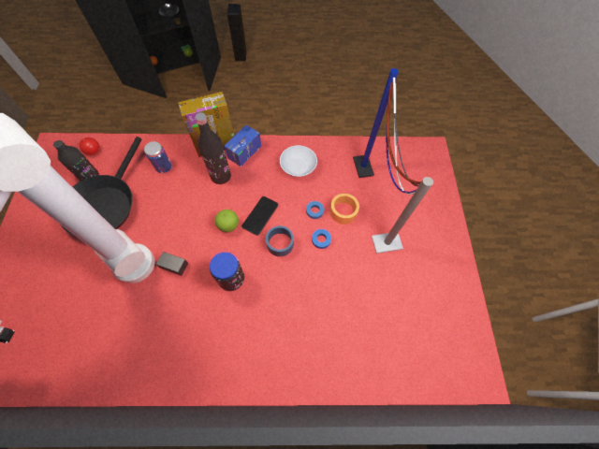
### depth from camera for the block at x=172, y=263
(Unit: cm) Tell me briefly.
Estimated at 104.0 cm.

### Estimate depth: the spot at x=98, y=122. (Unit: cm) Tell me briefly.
About 232.2 cm.

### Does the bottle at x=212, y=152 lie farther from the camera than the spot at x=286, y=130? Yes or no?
No.

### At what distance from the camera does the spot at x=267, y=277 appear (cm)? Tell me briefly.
Estimated at 106.6 cm.

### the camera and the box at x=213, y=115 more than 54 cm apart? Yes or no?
Yes.

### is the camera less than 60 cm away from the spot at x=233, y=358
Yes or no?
No.

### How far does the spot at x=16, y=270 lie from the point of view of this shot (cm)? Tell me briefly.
I'd estimate 105.9 cm.

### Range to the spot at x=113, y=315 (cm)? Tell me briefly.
About 100.5 cm.

